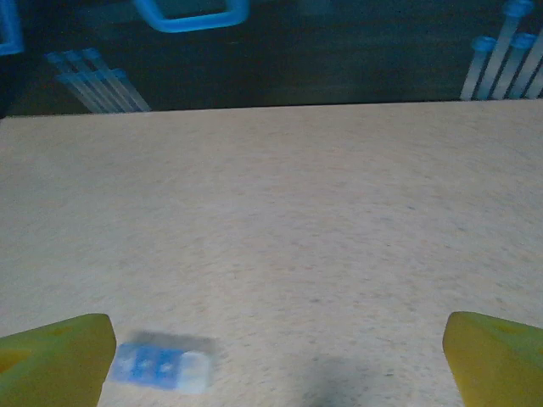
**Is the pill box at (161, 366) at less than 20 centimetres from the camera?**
No

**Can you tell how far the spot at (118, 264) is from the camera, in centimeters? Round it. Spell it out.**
Forty-six centimetres

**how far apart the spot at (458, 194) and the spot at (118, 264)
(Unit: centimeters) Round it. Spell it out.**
Forty-five centimetres

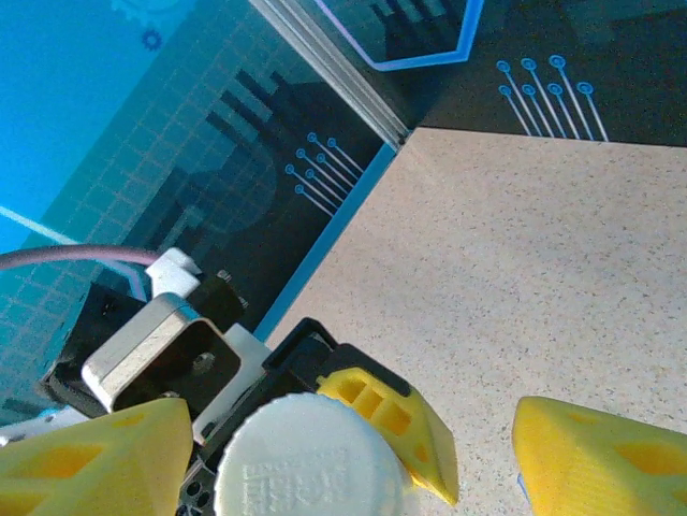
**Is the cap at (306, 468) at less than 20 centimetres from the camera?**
Yes

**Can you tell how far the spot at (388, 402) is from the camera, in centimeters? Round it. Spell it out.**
Sixteen centimetres

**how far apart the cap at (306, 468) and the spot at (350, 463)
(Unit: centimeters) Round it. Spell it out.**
One centimetre

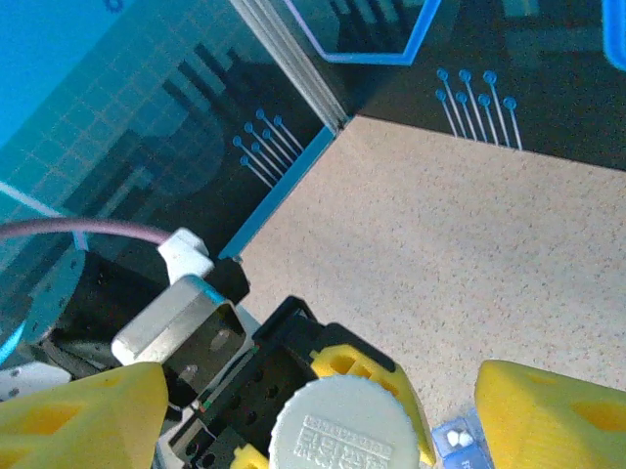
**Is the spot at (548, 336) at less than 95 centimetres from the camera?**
Yes

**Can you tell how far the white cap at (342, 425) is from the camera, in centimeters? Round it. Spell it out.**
Eleven centimetres

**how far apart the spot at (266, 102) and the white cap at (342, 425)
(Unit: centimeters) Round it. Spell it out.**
Seventy-five centimetres

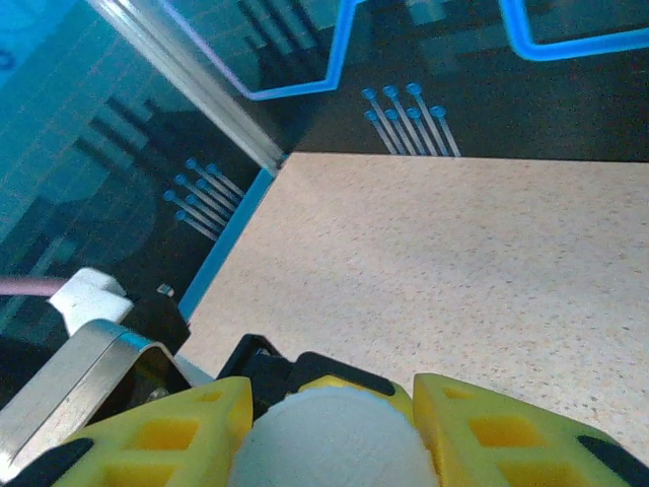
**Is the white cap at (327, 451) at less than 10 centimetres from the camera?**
Yes

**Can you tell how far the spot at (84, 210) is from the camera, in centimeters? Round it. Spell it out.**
Sixty-four centimetres

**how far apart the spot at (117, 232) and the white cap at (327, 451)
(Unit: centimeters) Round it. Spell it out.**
Seventy-one centimetres

